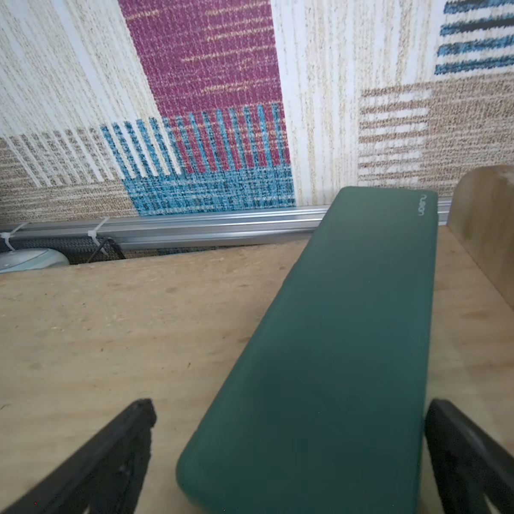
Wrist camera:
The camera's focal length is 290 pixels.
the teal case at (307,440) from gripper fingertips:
0.8 cm
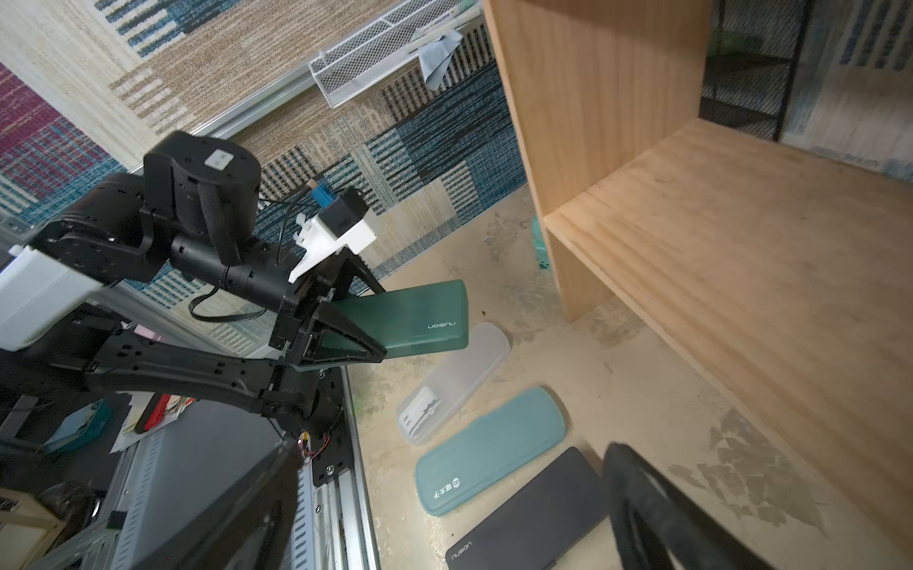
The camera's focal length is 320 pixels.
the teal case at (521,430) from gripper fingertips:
38.4 cm
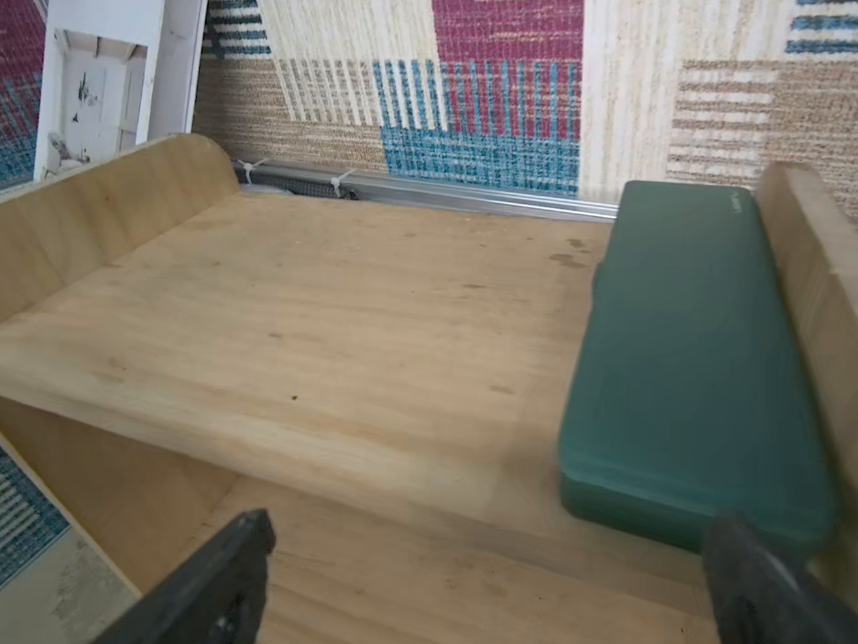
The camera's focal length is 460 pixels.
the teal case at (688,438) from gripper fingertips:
7.0 cm
